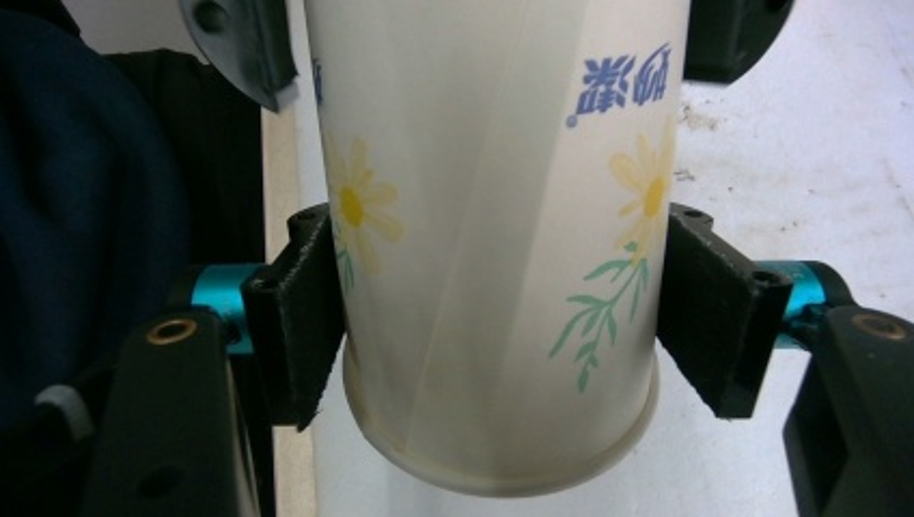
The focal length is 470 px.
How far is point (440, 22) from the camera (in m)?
0.061
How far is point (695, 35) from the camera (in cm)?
8.3
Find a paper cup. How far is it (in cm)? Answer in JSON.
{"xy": [496, 113], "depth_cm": 6.5}
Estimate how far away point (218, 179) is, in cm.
30.9
